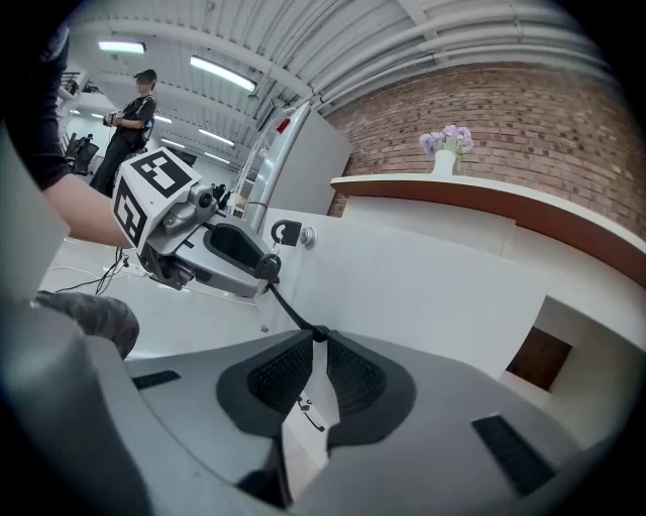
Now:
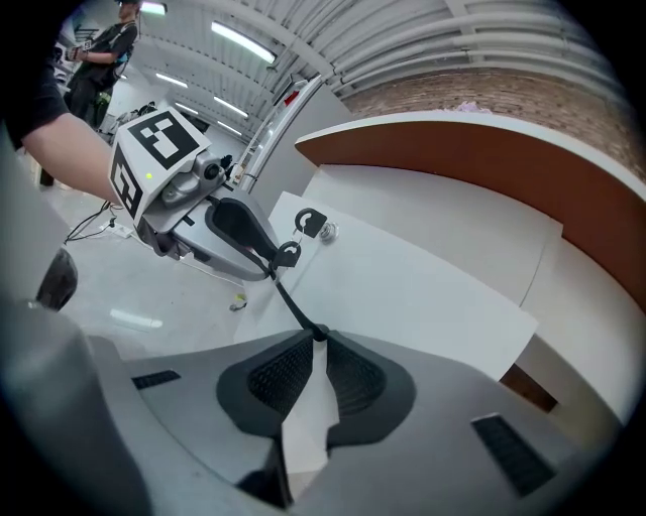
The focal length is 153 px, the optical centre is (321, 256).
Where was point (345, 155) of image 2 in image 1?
[375, 193]
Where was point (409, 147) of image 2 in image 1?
[424, 192]
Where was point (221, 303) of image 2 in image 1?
[250, 327]
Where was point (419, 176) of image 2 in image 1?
[429, 207]
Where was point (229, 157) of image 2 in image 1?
[222, 186]
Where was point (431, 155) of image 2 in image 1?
[437, 196]
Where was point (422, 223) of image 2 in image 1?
[436, 236]
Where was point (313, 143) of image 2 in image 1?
[349, 184]
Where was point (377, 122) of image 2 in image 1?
[405, 179]
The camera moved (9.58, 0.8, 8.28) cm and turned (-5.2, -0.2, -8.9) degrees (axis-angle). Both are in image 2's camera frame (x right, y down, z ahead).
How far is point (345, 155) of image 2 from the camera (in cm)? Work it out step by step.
Match in image 1: (375, 193)
Lens distortion: too large to triangulate
Estimated depth ≈ 19.5 cm
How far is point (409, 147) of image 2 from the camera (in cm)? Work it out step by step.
Match in image 1: (424, 192)
Lens distortion: too large to triangulate
Estimated depth ≈ 11.2 cm
